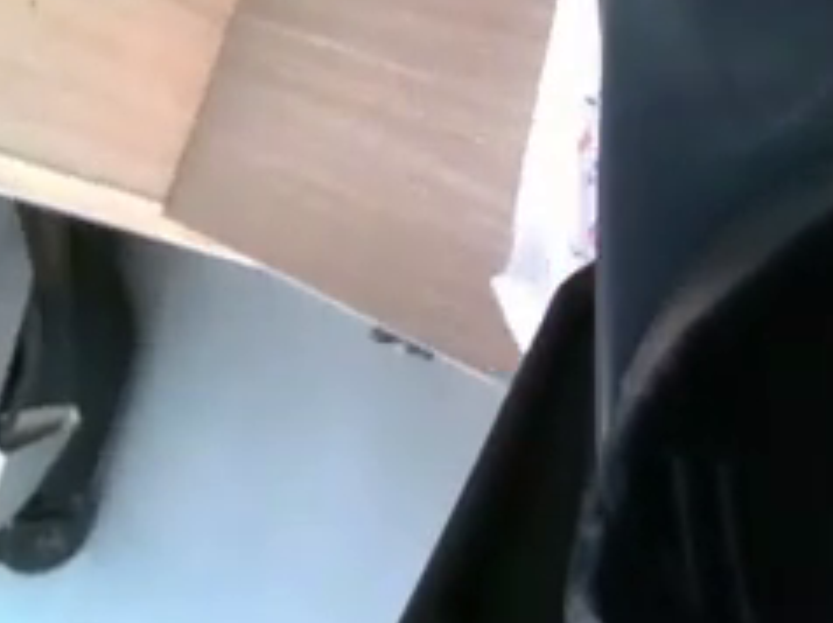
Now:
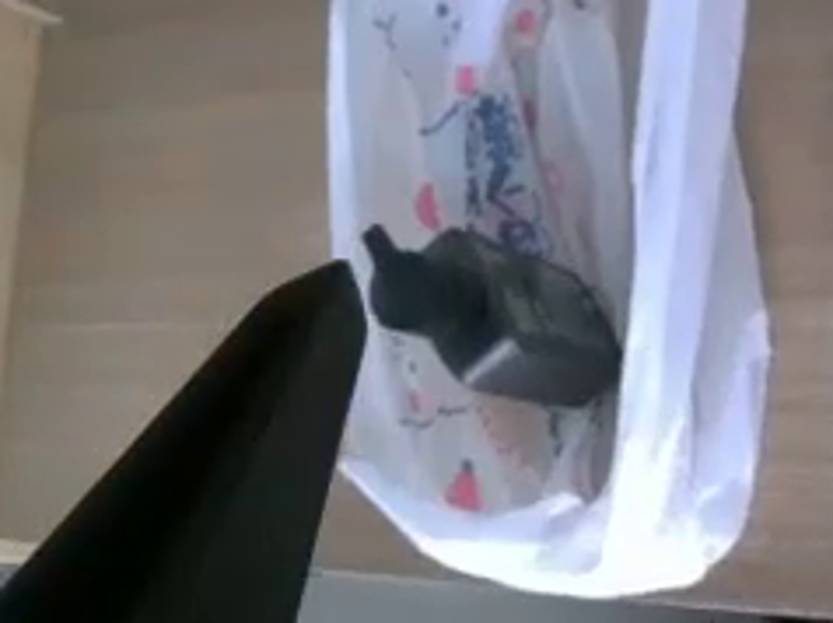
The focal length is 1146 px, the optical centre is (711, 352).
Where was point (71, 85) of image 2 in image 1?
out of view
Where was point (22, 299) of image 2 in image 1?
out of view
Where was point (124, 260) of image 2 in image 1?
out of view
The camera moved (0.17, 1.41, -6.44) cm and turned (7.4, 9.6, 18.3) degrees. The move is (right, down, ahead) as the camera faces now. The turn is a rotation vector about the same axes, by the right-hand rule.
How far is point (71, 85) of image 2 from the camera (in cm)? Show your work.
In image 1: out of view, so can't triangulate
Depth ≈ 71.6 cm
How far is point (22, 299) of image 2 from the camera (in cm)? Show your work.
In image 1: out of view, so can't triangulate
Depth ≈ 70.5 cm
